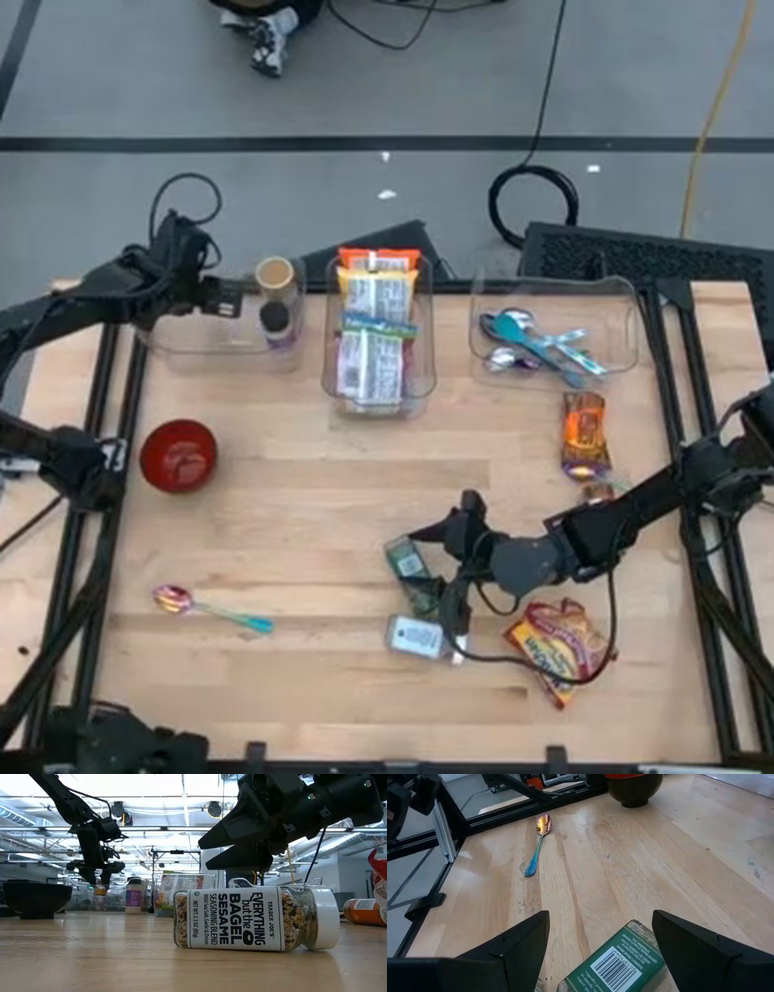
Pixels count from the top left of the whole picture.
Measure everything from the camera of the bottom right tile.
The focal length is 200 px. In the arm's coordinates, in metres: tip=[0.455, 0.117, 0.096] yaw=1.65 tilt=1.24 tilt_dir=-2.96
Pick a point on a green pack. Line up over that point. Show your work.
Green pack: at (619, 959)
Going straight down, the gripper lands at: (614, 960)
Error right in the image ≈ 0.004 m
Error up in the image ≈ 0.000 m
Image right, in the arm's axes = (cos(yaw), sin(yaw)) = (cos(1.65), sin(1.65)) = (-0.079, 0.997)
Image up, in the arm's axes = (-sin(yaw), cos(yaw)) = (-0.997, -0.079)
Move = error right × image right + error up × image up = 0.004 × (-0.079, 0.997) + 0.000 × (-0.997, -0.079) = (0.000, 0.004) m
New position = tip + move = (0.455, 0.117) + (0.000, 0.004) = (0.455, 0.121) m
Length of the move = √(0.000² + 0.004²) = 0.004 m
Already lined up (within 0.02 m)? 0.004 < 0.02, so yes
